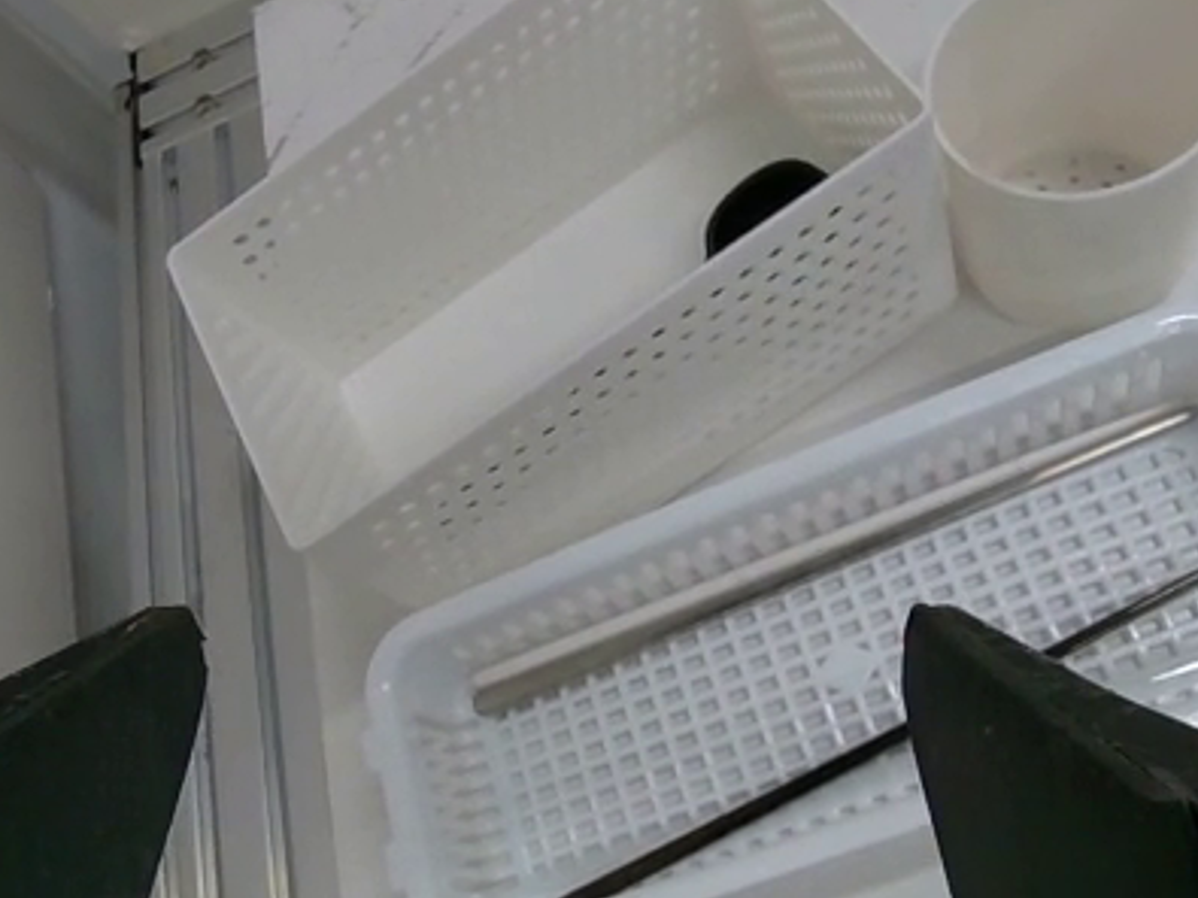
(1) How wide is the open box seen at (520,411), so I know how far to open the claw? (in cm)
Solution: Close to 20.3 cm.
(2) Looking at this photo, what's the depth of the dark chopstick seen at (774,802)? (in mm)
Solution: Maybe 340 mm.
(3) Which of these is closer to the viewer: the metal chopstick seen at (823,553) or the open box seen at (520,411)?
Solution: Pretty sure it's the open box.
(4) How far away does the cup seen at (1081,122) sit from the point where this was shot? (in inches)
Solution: Depth: 14.4 in.
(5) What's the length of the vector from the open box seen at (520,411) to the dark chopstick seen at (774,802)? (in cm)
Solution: Best guess: 13.5 cm.
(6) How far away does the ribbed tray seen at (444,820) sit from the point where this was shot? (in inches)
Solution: Around 14.0 in.
